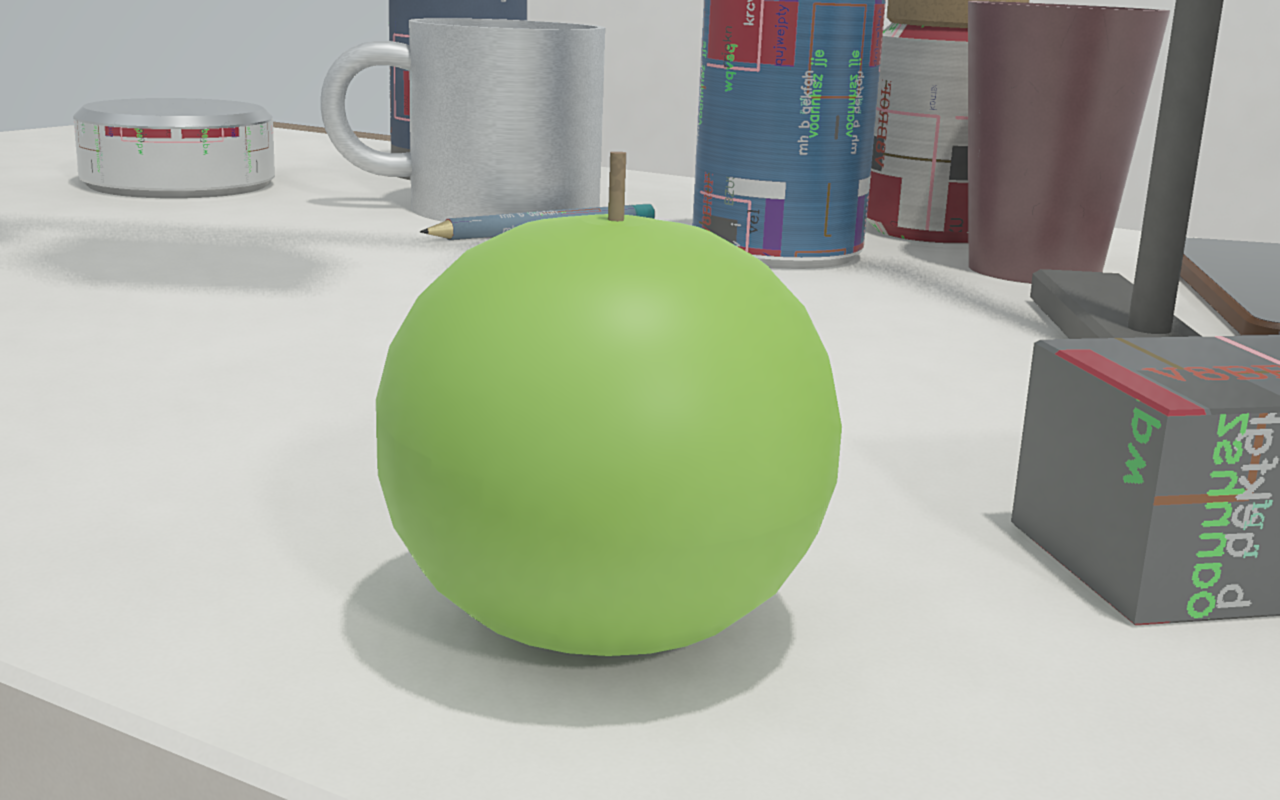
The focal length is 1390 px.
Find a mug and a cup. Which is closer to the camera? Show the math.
Mug: pixel (486, 115), depth: about 55.3 cm
Cup: pixel (1052, 130), depth: about 47.9 cm
Compare the depths: 47.9 < 55.3
Answer: cup
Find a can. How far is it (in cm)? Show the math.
Location: (174, 147)
Edge pixels: (76, 148), (273, 148)
Size in the image = 273 - 76 = 197 px
Physical size: about 8.2 cm
Distance from the camera = focal length * physical size / size in the image = 1390 * 8.2 / 197 = 57.9 cm
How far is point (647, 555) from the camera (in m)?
0.188
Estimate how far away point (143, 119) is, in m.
0.587
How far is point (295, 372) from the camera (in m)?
0.360
